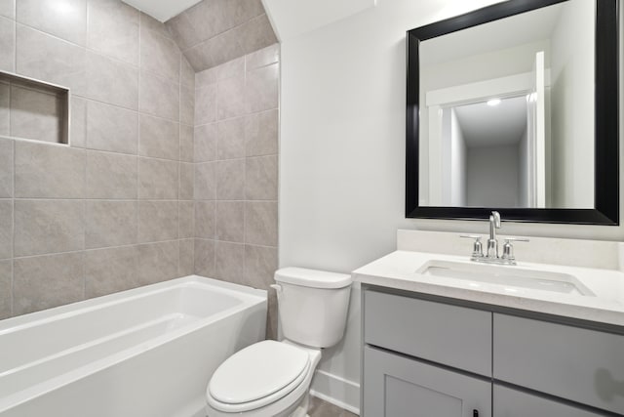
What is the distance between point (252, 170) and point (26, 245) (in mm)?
1300

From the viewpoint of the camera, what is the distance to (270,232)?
200cm

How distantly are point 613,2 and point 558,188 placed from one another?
2.30 ft

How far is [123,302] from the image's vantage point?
74.5 inches

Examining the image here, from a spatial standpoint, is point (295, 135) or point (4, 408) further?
point (295, 135)

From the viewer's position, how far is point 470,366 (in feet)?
2.70

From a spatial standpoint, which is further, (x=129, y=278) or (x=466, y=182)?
(x=129, y=278)

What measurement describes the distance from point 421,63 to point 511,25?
0.38 metres

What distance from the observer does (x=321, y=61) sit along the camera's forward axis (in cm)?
177

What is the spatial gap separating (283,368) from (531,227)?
1.22m

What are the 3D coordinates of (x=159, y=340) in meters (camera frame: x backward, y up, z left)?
(-1.37, -0.61, 0.71)

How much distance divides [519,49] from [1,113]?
2519 mm

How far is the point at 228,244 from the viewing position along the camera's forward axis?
2.21 metres

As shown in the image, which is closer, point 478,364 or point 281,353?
point 478,364

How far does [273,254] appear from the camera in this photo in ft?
6.51

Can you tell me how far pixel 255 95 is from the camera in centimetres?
206

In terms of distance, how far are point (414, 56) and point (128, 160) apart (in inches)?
74.6

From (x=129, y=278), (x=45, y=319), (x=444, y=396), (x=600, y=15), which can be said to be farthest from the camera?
(x=129, y=278)

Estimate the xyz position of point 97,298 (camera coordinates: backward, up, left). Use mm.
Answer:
(-1840, -564, 1346)

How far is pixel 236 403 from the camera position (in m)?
1.07

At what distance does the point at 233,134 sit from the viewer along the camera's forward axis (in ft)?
7.13

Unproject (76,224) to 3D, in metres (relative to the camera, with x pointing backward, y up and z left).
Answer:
(-1.75, -0.09, 1.41)

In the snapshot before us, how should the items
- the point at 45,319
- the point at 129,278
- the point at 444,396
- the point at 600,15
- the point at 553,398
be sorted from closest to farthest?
the point at 553,398, the point at 444,396, the point at 600,15, the point at 45,319, the point at 129,278
